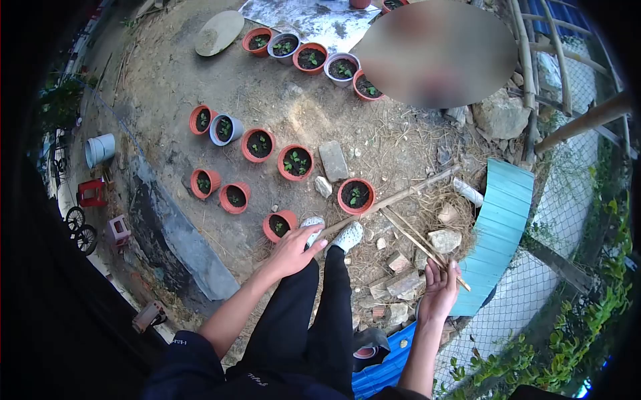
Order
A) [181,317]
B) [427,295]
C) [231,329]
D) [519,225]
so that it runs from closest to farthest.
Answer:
1. [231,329]
2. [427,295]
3. [519,225]
4. [181,317]

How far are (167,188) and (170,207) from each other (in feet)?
0.471

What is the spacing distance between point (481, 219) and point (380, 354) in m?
1.084

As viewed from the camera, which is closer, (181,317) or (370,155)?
(370,155)

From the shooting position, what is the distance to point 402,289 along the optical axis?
114.1cm

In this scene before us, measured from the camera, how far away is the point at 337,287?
70.0 cm

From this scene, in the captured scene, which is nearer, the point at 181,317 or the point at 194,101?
the point at 194,101

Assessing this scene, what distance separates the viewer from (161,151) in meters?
1.083

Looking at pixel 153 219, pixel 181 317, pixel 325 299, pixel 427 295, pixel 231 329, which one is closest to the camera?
pixel 231 329

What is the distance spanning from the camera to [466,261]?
1051 millimetres

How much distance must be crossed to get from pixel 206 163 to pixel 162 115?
612 millimetres

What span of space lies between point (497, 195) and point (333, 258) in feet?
3.306

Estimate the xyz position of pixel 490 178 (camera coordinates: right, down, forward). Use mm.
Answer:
(909, -155, 915)

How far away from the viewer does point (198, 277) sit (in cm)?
122.6

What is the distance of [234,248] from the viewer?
4.091ft

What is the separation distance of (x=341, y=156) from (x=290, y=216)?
1.348 ft

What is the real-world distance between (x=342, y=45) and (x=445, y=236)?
1203 millimetres

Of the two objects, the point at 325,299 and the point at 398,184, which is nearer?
the point at 325,299

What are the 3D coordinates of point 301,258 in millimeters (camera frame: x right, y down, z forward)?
(-65, 116, 437)

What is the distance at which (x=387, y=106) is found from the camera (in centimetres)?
95.8

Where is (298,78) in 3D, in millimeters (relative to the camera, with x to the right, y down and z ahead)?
(-181, -688, 951)

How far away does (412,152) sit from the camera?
994mm

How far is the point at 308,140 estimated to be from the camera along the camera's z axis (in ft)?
3.405
